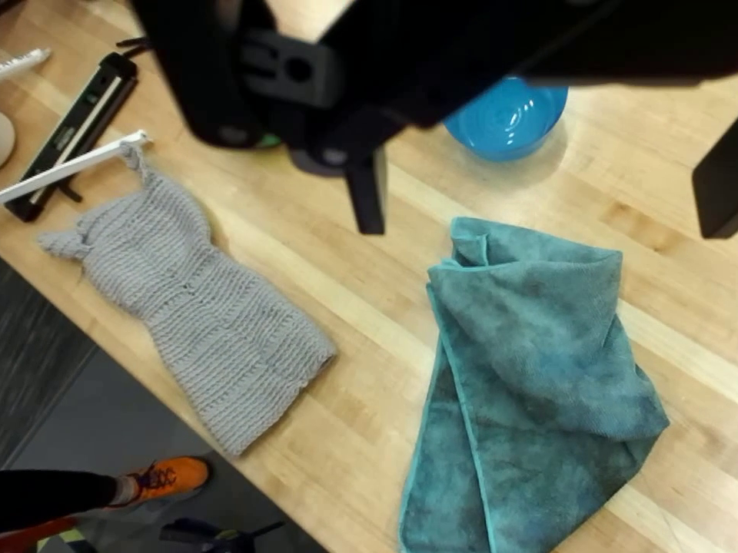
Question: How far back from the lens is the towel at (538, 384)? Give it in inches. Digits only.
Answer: 14.0

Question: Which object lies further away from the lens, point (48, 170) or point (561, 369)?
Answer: point (48, 170)

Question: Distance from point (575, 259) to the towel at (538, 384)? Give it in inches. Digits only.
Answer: 3.6

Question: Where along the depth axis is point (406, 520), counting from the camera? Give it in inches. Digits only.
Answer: 15.6

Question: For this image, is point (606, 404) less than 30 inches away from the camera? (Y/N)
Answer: Y

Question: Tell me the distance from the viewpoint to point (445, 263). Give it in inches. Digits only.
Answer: 16.4

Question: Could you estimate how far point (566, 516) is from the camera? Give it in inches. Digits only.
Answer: 14.1

